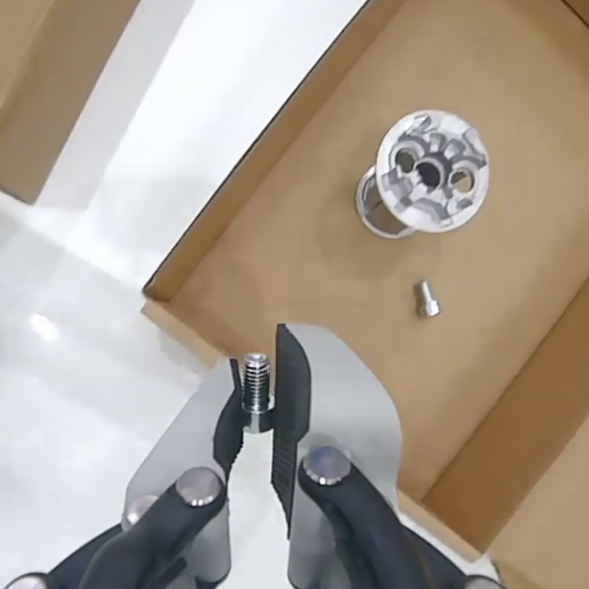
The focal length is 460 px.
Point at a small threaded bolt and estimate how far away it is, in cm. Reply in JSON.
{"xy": [257, 403], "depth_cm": 12.1}
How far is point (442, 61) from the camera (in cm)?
27.9
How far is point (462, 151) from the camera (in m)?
0.225
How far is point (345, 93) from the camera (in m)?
0.272
